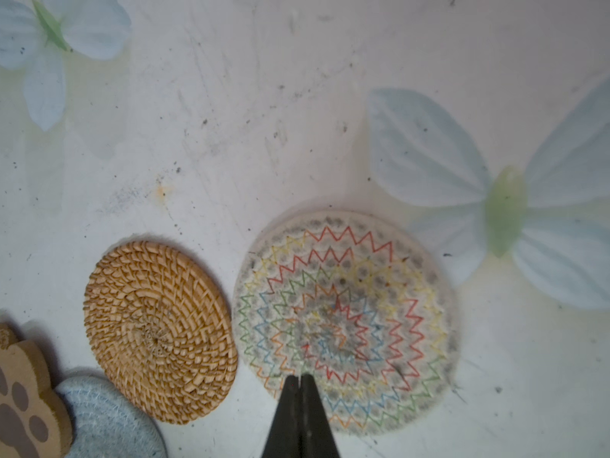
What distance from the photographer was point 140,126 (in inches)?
5.52

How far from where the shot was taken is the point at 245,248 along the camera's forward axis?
0.134 m

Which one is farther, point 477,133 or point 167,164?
point 167,164

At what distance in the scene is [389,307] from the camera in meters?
0.119

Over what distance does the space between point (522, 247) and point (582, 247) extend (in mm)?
19

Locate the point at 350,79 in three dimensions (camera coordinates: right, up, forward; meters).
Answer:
(0.019, 0.059, 0.112)

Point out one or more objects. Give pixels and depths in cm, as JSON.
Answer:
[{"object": "pale coaster", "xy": [344, 318], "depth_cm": 12.5}, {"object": "tan coaster", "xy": [159, 331], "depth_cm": 15.2}]

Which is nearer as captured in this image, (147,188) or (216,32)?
(216,32)

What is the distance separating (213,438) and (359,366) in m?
0.109

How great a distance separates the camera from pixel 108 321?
162 millimetres

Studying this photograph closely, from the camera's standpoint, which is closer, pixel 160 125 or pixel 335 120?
pixel 335 120

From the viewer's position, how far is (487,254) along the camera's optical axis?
10.7 cm

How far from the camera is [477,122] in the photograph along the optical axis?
103 mm

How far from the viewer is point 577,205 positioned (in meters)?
0.098

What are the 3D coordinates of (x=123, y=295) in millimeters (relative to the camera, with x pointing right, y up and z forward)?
(-113, -39, 155)

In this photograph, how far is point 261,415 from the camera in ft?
0.479

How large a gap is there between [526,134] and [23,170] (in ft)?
0.914

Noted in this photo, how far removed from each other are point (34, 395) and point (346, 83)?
0.284 meters
